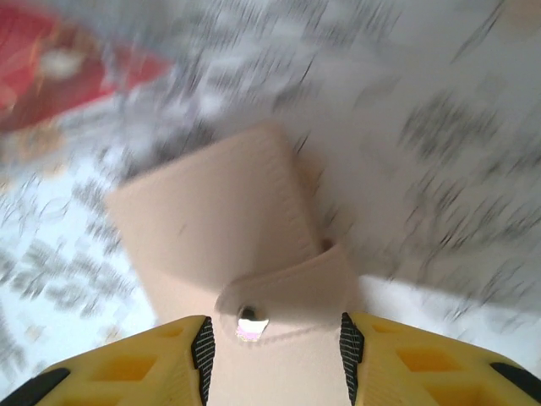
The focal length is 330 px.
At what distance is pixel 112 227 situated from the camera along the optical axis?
0.142m

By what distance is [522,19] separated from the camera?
0.078m

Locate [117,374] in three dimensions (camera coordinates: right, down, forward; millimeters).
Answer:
(-32, 35, 68)

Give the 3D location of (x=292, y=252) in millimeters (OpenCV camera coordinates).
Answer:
(7, 16, 110)

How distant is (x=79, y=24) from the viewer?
120 millimetres

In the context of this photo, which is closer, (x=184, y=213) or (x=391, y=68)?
(x=391, y=68)

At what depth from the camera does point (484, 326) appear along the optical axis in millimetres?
101

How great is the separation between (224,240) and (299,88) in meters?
0.056

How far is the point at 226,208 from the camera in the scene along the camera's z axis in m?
0.112

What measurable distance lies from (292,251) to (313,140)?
0.037 metres

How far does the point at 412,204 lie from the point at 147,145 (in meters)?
0.096

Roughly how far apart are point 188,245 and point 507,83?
0.108 meters

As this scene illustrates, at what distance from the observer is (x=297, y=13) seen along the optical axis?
0.311 feet

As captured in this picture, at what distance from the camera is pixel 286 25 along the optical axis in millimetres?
97

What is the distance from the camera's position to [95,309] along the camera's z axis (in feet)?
0.530

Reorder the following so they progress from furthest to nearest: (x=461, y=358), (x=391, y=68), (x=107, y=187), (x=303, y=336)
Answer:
(x=107, y=187)
(x=303, y=336)
(x=391, y=68)
(x=461, y=358)

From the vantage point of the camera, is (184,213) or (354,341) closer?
(354,341)

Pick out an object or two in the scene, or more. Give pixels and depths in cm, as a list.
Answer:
- red card (51, 76): 13.0 cm
- metal snap (247, 321): 11.7 cm
